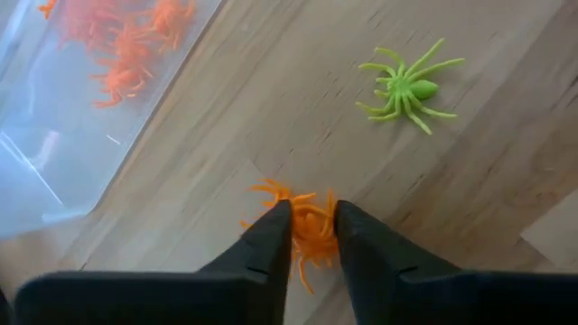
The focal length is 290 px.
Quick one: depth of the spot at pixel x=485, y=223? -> 9.5 centimeters
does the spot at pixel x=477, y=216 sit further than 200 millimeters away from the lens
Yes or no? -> No
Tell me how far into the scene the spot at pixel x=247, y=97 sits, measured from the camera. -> 12.3 centimeters
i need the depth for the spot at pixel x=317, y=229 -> 11.1 centimeters
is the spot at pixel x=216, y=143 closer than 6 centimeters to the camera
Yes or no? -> No
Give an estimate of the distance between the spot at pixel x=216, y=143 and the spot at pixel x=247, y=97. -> 2.4 centimeters
